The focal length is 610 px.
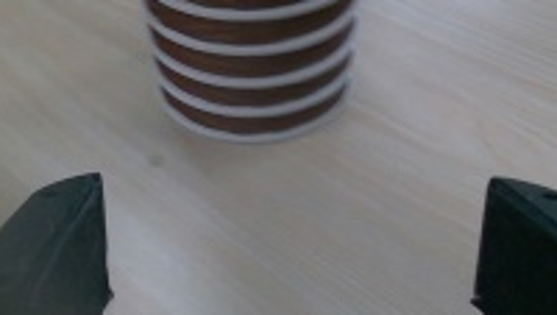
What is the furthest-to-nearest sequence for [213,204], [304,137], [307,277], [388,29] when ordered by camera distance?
1. [388,29]
2. [304,137]
3. [213,204]
4. [307,277]

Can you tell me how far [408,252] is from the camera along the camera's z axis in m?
0.21

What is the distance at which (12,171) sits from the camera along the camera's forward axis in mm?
234

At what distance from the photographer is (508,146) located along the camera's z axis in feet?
0.80

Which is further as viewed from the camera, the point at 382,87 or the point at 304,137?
the point at 382,87

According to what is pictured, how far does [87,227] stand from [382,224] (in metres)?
0.14

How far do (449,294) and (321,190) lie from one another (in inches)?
2.30

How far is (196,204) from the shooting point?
0.22 meters

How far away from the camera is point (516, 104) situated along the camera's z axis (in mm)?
262

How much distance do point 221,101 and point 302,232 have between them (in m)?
0.06

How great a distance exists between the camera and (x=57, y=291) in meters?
0.08

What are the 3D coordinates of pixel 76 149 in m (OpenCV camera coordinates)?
(-0.083, -0.003, 0.243)

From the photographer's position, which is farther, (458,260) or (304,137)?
(304,137)

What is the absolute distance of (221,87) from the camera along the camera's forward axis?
0.747ft

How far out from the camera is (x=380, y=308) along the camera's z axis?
19.3 cm

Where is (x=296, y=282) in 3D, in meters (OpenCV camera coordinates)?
(0.006, 0.041, 0.199)

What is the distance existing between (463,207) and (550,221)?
0.14 m

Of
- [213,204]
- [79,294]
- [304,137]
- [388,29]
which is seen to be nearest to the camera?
[79,294]

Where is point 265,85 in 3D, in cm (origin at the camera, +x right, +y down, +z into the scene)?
(-0.5, -2.6, 22.4)

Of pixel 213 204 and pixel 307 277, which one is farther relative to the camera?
pixel 213 204

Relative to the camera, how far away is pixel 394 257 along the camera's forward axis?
20.7 centimetres

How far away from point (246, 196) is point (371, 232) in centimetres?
4.7

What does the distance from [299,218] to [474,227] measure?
0.201 ft
